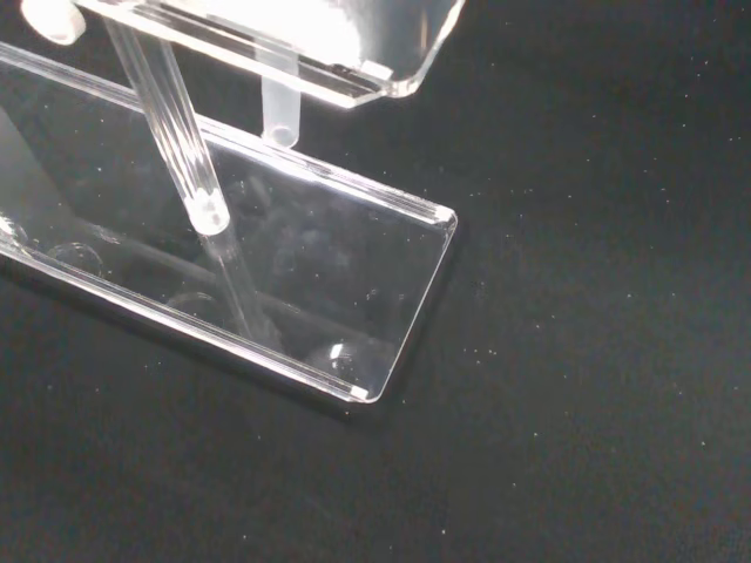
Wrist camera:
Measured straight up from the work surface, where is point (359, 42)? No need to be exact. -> 174 millimetres
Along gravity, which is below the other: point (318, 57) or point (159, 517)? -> point (159, 517)
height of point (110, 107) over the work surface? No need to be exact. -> 0 millimetres
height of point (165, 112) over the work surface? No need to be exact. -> 82 millimetres
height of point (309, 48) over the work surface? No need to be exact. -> 173 millimetres
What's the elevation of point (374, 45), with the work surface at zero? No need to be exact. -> 174 millimetres
